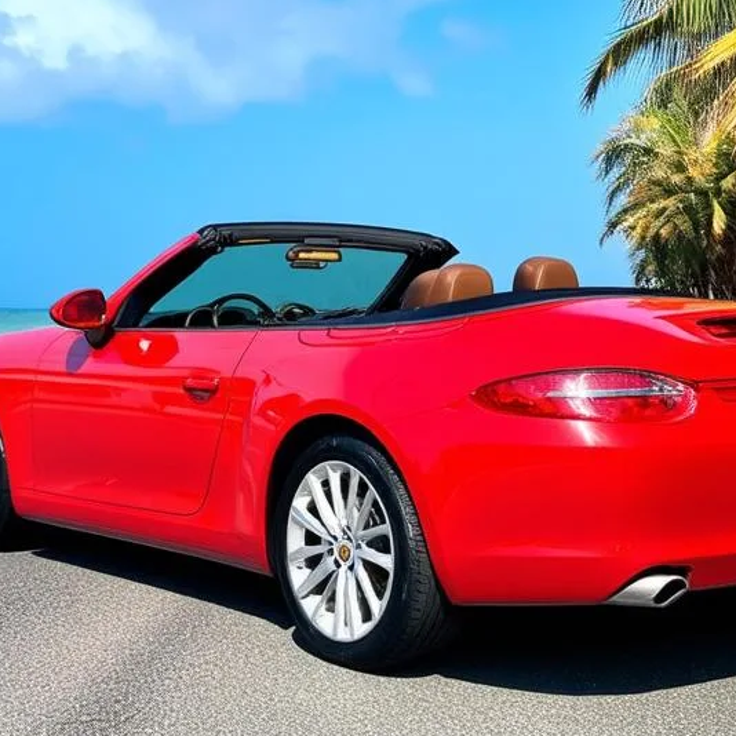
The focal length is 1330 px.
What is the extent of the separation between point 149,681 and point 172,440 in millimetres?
1125

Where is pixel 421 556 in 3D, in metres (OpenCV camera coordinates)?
(0.17, 0.58, 4.16)

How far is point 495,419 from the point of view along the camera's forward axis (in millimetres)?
3974

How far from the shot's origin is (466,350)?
4132mm

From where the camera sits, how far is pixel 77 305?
5840 mm

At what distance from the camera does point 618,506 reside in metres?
3.80

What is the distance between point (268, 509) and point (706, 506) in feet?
5.42

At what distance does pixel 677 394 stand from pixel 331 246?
8.18 ft

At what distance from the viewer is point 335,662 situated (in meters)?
4.53

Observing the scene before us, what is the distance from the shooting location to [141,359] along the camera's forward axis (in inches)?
218

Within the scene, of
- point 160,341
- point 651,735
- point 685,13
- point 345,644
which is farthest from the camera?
point 685,13

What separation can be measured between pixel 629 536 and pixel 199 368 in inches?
79.5

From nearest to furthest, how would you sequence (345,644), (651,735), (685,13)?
1. (651,735)
2. (345,644)
3. (685,13)

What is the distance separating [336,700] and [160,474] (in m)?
1.50

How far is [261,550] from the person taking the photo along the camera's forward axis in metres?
4.85

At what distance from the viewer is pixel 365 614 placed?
4433 millimetres

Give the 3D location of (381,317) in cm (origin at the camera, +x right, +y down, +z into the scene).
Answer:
(5, -17, 458)

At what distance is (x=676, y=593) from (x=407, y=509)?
87 centimetres

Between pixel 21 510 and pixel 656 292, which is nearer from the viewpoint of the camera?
pixel 656 292

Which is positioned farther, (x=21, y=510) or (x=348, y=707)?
(x=21, y=510)

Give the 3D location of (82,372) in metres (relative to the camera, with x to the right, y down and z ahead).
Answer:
(-1.25, 0.02, 5.88)

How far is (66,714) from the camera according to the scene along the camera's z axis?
13.4 feet

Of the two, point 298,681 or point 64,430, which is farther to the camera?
point 64,430
